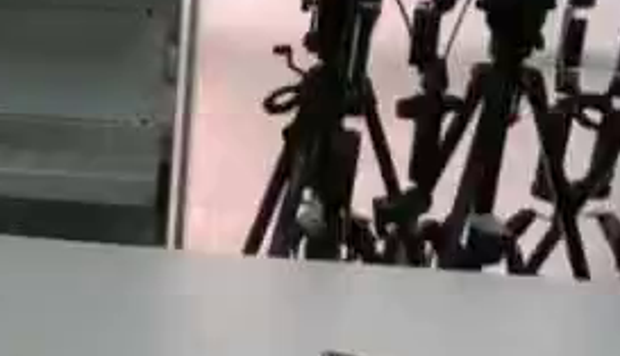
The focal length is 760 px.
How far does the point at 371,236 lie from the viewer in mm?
1188

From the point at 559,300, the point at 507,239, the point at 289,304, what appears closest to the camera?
the point at 289,304

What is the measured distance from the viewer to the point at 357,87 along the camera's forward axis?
105.0 cm

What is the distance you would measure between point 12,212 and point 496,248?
840 mm

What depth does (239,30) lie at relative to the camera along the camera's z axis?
1406 mm

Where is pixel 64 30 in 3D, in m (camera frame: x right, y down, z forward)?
(-0.438, -0.265, 1.302)

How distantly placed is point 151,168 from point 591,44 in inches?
37.67

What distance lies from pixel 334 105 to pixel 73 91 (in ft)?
1.723

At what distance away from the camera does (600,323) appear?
56.2 centimetres

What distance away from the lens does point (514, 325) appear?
0.535 m

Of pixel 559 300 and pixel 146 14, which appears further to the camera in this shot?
pixel 146 14

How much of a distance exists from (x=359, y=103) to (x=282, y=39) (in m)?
0.430

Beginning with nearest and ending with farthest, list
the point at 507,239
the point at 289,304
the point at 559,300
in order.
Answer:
the point at 289,304, the point at 559,300, the point at 507,239

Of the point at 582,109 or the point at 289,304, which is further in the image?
the point at 582,109

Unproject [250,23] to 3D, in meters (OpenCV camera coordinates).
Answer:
(-0.115, -0.284, 1.412)

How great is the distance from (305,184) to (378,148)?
13.9 centimetres

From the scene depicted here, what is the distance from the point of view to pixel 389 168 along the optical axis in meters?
1.231

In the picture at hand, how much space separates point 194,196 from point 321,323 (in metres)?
0.980

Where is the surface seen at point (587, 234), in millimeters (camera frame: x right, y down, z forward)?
(488, 106, 1473)

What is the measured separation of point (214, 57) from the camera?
141.3cm

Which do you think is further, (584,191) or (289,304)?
(584,191)

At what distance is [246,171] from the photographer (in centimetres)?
145.9

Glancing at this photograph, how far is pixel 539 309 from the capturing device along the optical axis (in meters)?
0.570
